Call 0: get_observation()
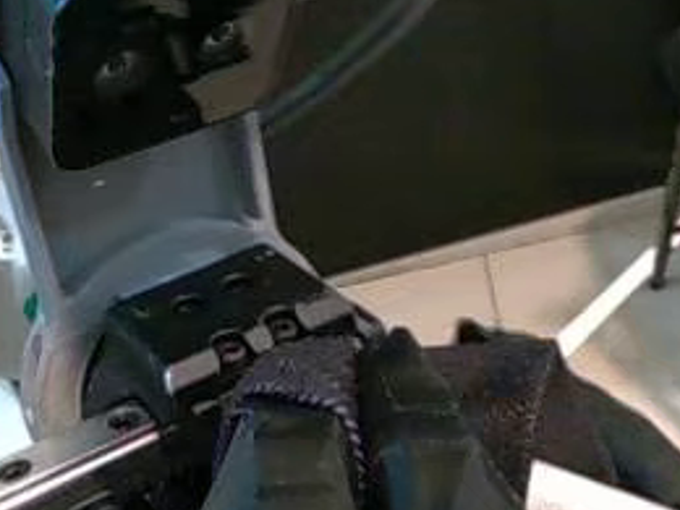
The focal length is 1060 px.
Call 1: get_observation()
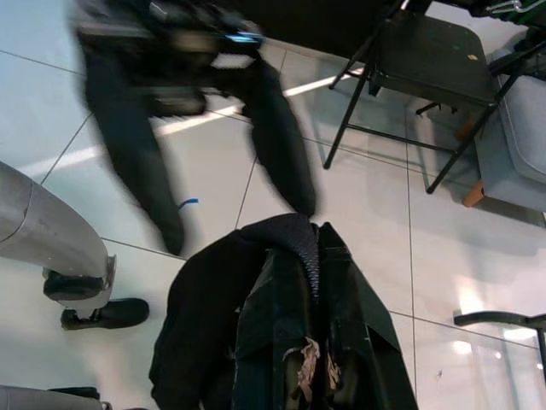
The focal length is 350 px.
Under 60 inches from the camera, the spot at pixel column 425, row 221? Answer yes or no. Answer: yes
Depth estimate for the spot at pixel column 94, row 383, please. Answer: The depth is 29 inches.
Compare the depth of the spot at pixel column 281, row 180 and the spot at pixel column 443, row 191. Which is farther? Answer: I think the spot at pixel column 443, row 191.
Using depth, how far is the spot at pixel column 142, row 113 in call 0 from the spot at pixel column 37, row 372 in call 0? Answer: Best guess: 3 inches.
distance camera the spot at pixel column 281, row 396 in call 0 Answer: It's about 4 inches away.
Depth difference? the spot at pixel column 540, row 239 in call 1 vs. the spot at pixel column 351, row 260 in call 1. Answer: 42 inches.
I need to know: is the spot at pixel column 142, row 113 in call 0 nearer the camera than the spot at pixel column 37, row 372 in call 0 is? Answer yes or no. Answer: yes
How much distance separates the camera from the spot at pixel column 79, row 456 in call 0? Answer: That's 6 inches.
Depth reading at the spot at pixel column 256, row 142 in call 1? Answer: That's 7 inches.
